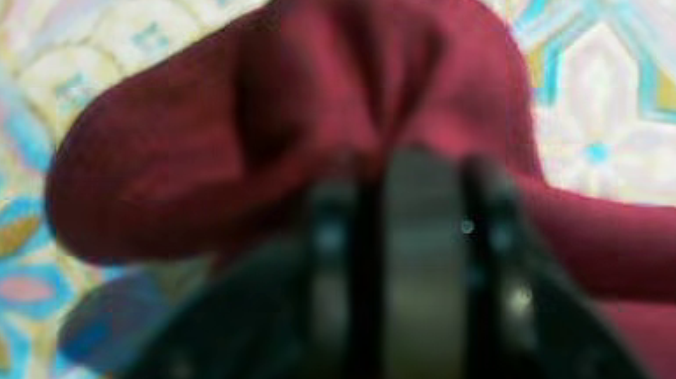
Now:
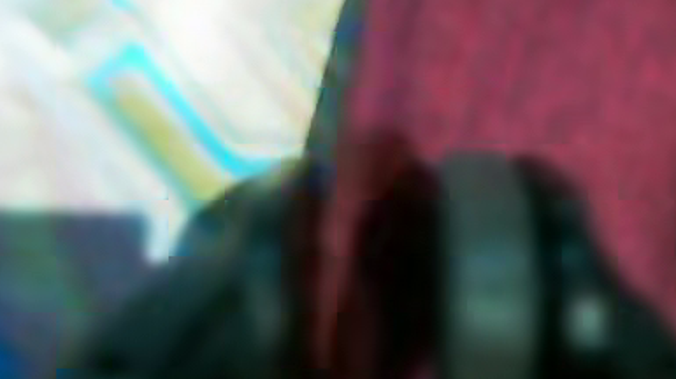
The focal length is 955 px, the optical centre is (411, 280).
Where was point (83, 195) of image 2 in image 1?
out of view
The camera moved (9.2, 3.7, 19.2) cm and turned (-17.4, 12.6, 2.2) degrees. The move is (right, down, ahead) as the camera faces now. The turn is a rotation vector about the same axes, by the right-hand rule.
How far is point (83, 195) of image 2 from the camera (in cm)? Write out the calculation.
Match in image 1: out of view, so can't triangulate
Estimated depth ≈ 10.6 cm
